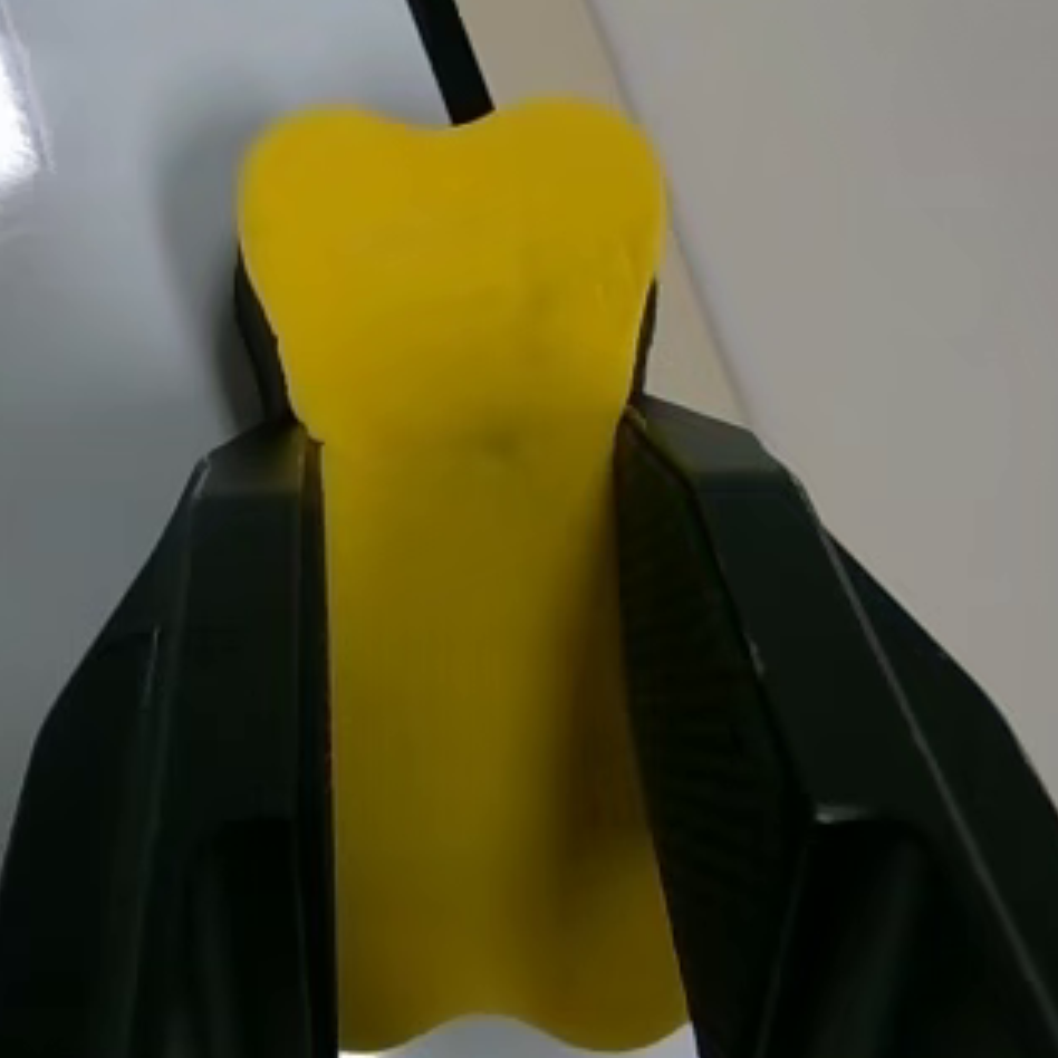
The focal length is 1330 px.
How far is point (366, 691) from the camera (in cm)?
9.0
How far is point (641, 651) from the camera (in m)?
0.088
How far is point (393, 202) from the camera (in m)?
0.098
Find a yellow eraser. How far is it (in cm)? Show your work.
Location: (460, 376)
Opposite edges: (451, 128), (473, 1014)
Apparent size = √((473 - 451)² + (1014 - 128)²) = 886 px
Actual size ≈ 6.3 cm
Depth = focal length × actual size / apparent size = 1330 × 6.3 / 886 = 9.5 cm
